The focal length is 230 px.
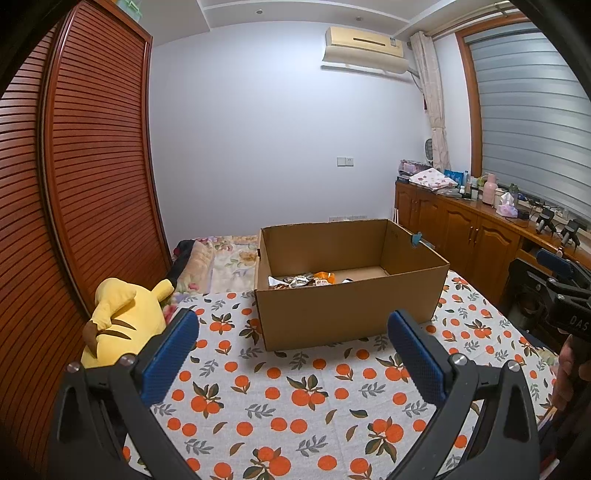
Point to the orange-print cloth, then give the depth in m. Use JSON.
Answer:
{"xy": [281, 399], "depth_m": 0.248}

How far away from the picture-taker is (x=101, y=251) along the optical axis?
61.1 centimetres

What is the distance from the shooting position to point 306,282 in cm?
46.5

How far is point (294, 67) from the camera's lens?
64.95 inches

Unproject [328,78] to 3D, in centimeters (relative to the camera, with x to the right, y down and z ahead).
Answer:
(33.3, -159.8, 172.5)

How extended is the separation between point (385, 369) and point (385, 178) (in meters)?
2.27

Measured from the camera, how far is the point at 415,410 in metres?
0.20

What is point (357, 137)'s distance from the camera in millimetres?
1993

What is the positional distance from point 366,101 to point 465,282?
2.10 meters

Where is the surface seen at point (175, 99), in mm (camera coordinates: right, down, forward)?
(-1135, -1393, 1620)

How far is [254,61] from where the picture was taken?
1585mm

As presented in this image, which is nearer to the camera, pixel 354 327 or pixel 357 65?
pixel 354 327

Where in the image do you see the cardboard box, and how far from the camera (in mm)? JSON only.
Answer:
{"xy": [347, 314], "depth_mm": 310}

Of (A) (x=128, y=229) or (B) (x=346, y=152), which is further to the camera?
(B) (x=346, y=152)

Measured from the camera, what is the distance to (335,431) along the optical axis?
0.650 ft

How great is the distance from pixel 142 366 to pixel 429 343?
0.11 meters

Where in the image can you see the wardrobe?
(74,185)

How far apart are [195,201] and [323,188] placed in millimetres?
1263

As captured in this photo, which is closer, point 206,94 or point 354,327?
point 354,327

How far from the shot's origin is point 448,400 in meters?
0.04
